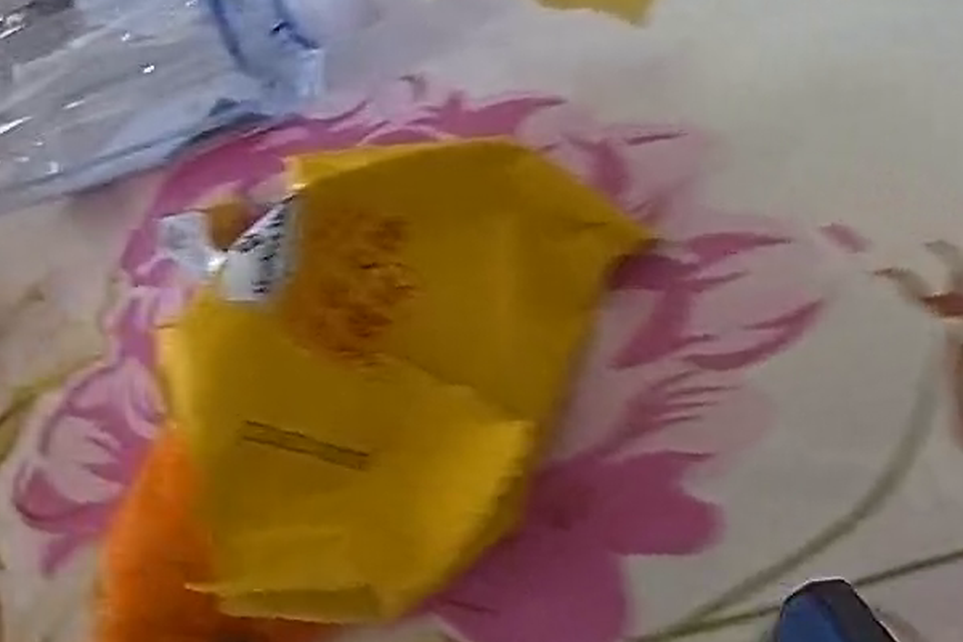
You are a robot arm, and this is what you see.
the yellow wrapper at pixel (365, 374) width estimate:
0.056m.
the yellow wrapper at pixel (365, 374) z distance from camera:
0.161m.
